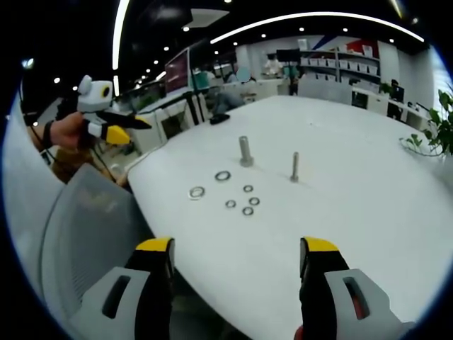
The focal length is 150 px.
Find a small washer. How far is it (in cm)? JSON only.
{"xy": [253, 201], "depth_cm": 25.2}
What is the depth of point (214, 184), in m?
0.309
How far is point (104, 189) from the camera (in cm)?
25.7
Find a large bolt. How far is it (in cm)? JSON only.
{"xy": [248, 159], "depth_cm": 33.5}
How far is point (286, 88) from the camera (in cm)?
308.1
